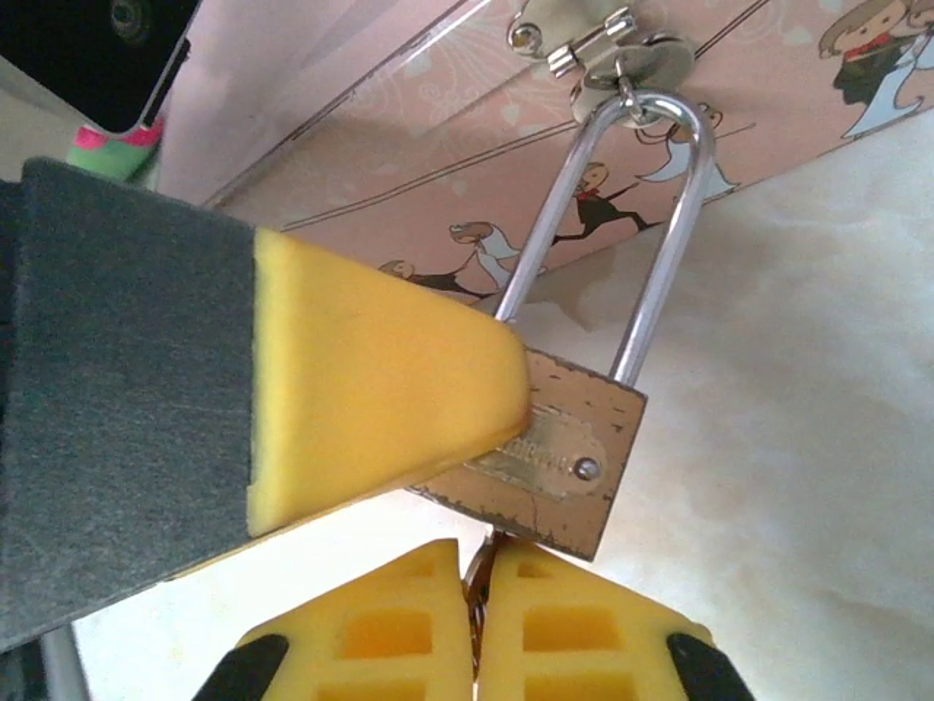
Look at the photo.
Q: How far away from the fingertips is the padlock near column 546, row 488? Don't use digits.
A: two centimetres
